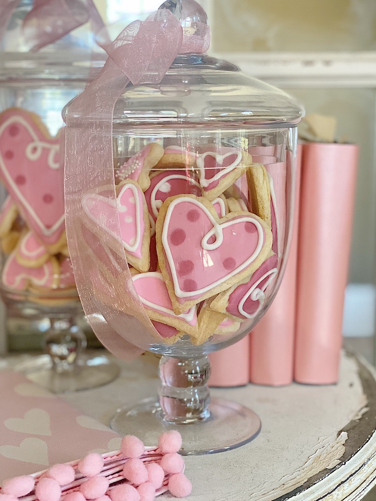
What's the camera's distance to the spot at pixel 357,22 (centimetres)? That's 94.9 cm.
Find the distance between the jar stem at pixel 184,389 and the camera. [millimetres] Around 671 mm.
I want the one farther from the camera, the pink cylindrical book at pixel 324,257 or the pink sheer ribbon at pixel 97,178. I'd go with the pink cylindrical book.
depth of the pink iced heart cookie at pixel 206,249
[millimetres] Somewhere near 601 mm.
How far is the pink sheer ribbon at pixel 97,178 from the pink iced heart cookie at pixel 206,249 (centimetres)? About 8.4 cm apart.
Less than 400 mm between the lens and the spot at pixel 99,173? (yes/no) no
